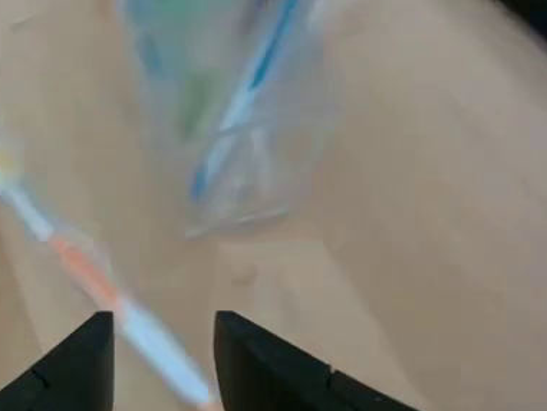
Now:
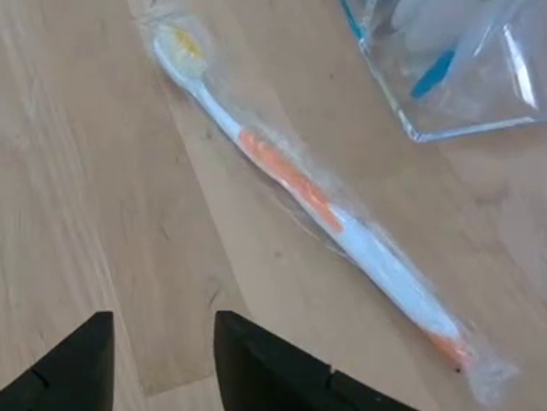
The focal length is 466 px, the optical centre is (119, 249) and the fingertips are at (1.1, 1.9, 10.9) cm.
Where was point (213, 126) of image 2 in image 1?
[29, 233]
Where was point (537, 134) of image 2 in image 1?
[279, 224]
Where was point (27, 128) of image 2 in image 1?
out of view
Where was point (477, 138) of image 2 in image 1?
[236, 231]
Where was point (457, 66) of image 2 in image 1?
[220, 168]
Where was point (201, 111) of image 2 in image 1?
[18, 219]
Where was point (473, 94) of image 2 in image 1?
[233, 192]
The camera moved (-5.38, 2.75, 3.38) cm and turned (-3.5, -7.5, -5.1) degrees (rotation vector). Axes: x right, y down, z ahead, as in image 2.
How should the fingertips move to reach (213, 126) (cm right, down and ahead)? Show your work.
Same point in image 1: (29, 233)
Lens distortion: small
Without the rotation = (29, 233) rotated by (3.5, 7.5, 5.1) degrees = (94, 200)
Shift in x = 94 - 213 = -119 px
Pixels from centre = 94 - 119 = -25 px
Depth = (focal length · move right - pixels from centre · move ahead) / shift = (466 · (-5.38) - (-25) · 3.38) / (-119) = (-2507.08 - (-84.5)) / (-119) = -2422.58 / (-119) = 20.4 cm
Right of the camera = (x - centre x) · depth / focal length = (213 - 119) · 20.4 / 466 = 4.1 cm
Down from the camera = (y - centre y) · depth / focal length = (126 - 249) · 20.4 / 466 = -5.4 cm
Offset = (right, down, depth) - fingertips = (4.1, -5.4, 20.4) - (1.1, 1.9, 10.9) = (3.0, -7.3, 9.5) cm
Is that point where the fingertips would close? no
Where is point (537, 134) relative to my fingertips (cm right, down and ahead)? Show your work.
Same point in image 1: (279, 224)
Lens distortion: small
Without the rotation = (279, 224) rotated by (3.5, 7.5, 5.1) degrees = (355, 211)
Shift in x = 355 - 537 = -182 px
Pixels from centre = 355 - 119 = 236 px
Depth = (focal length · move right - pixels from centre · move ahead) / shift = (466 · (-5.38) - 236 · 3.38) / (-182) = (-2507.08 - 797.68) / (-182) = -3304.76 / (-182) = 18.2 cm
Right of the camera ≈ 16.6 cm
Down from the camera ≈ -4.6 cm
Offset = (right, down, depth) - fingertips = (16.6, -4.6, 18.2) - (1.1, 1.9, 10.9) = (15.5, -6.5, 7.3) cm
Is that point where the fingertips would close? no
